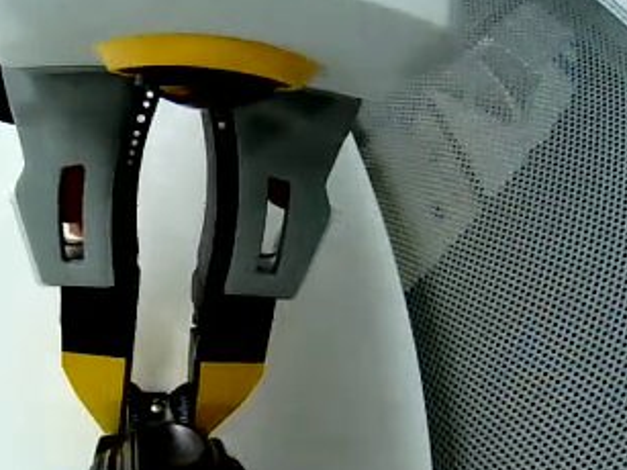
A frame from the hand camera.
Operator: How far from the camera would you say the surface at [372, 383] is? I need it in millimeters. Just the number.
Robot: 192
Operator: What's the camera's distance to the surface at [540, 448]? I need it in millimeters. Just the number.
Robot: 174
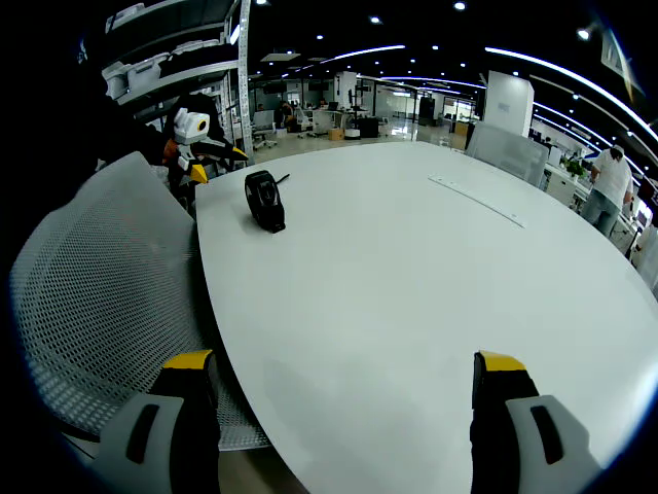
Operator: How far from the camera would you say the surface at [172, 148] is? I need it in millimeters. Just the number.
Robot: 323
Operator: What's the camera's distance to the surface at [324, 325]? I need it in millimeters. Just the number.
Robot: 218
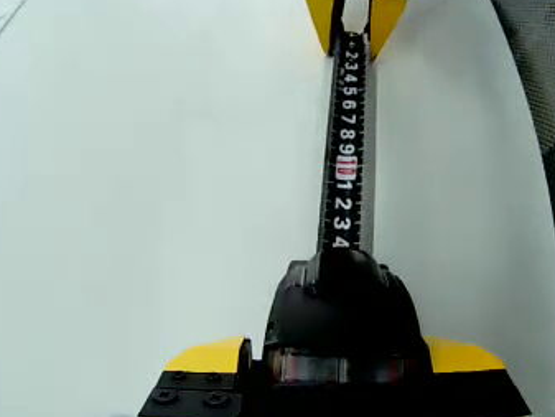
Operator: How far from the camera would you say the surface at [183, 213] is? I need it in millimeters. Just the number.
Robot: 191
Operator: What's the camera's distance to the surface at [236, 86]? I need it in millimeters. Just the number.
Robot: 218
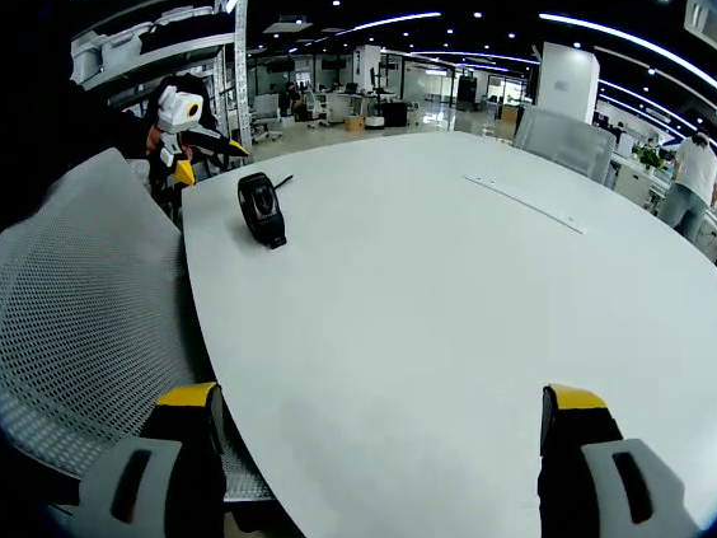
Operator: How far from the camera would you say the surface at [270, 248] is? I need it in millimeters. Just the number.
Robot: 357
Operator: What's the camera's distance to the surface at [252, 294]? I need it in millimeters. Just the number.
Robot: 288
